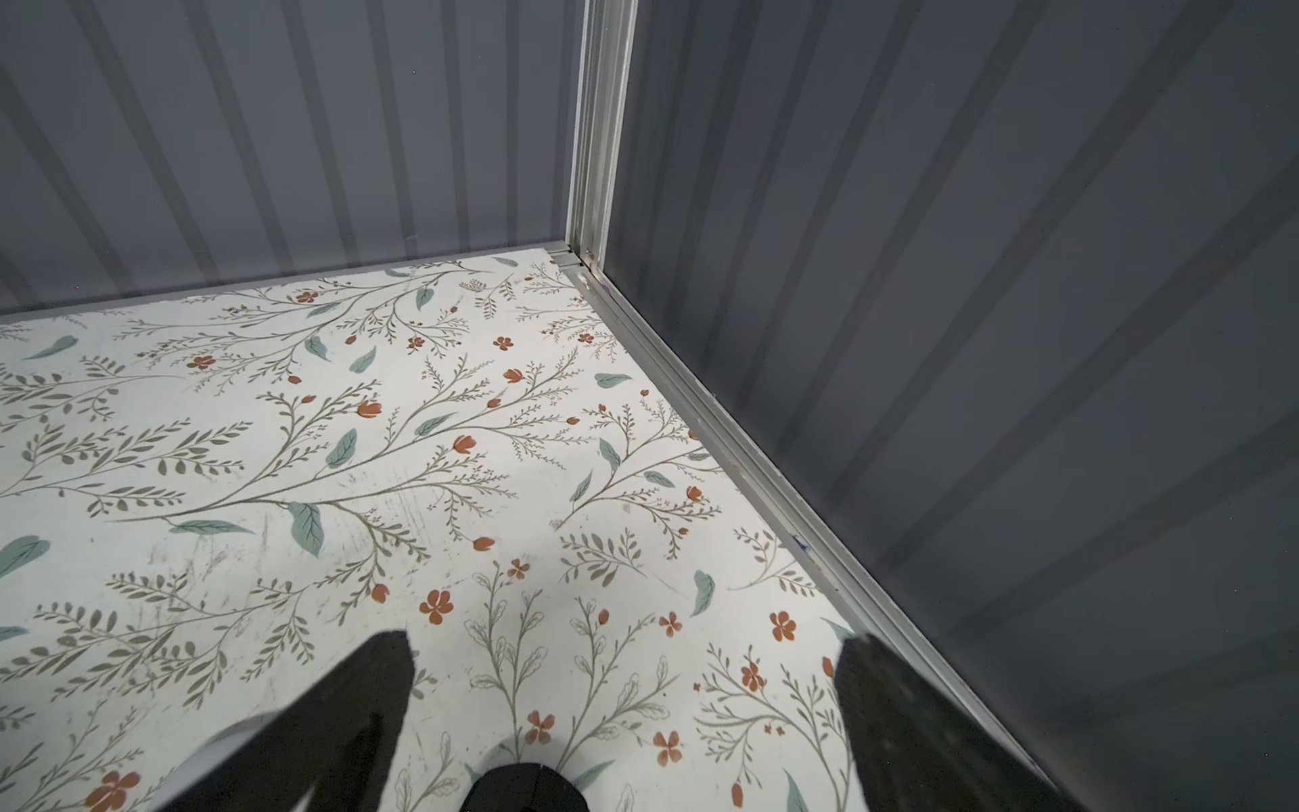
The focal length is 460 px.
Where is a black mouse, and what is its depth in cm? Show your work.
Location: (530, 785)
Edges: (471, 787), (575, 787)
Span in the image = 575 - 471 = 104 px
Real span ≈ 4.3 cm
Depth = focal length * real span / span in the image = 460 * 4.3 / 104 = 19.0 cm
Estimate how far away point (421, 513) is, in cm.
28.1
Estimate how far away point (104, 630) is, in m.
0.214
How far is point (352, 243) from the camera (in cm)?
44.9
